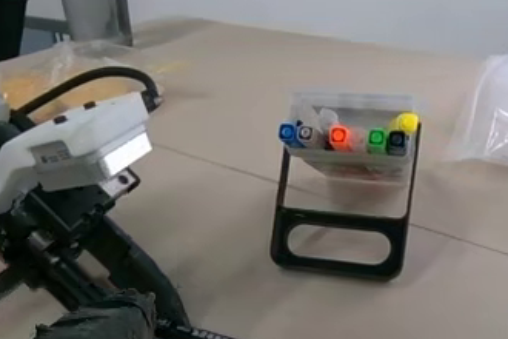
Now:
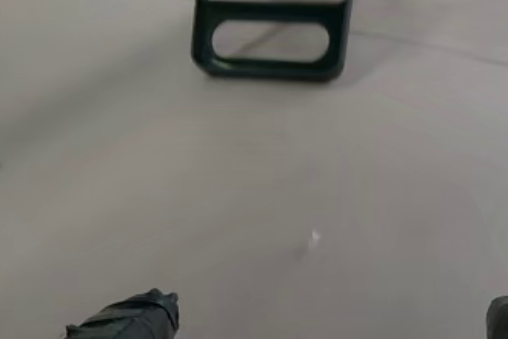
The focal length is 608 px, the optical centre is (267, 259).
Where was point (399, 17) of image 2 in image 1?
[444, 209]
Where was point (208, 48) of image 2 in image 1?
[284, 248]
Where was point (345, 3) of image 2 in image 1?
[405, 218]
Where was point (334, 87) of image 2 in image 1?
[396, 285]
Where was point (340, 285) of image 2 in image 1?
out of view
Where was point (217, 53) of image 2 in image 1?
[292, 251]
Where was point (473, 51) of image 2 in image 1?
out of view
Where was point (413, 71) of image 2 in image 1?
[462, 271]
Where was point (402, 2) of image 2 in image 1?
[446, 190]
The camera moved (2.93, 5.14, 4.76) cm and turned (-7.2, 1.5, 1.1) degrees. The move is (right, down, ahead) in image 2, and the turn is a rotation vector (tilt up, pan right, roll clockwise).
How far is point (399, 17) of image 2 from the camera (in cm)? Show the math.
In image 1: (444, 209)
Lens distortion: small
With the camera's turn undone = (444, 209) rotated by (7.2, -1.5, -1.1) degrees = (428, 128)
Shift in y = 128 - 17 = 111 px
Pixels from centre = 128 - 259 = -131 px
Depth = (focal length * move down - pixels from centre * move ahead) / shift = (608 * 5.14 - (-131) * 4.76) / 111 = (3125.12 - (-623.56)) / 111 = 3748.68 / 111 = 33.8 cm
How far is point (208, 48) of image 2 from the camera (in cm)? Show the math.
In image 1: (284, 248)
Lens distortion: small
With the camera's turn undone = (284, 248) rotated by (7.2, -1.5, -1.1) degrees = (267, 171)
Shift in y = 171 - 48 = 123 px
Pixels from centre = 171 - 259 = -88 px
Depth = (focal length * move down - pixels from centre * move ahead) / shift = (608 * 5.14 - (-88) * 4.76) / 123 = (3125.12 - (-418.88)) / 123 = 3544 / 123 = 28.8 cm
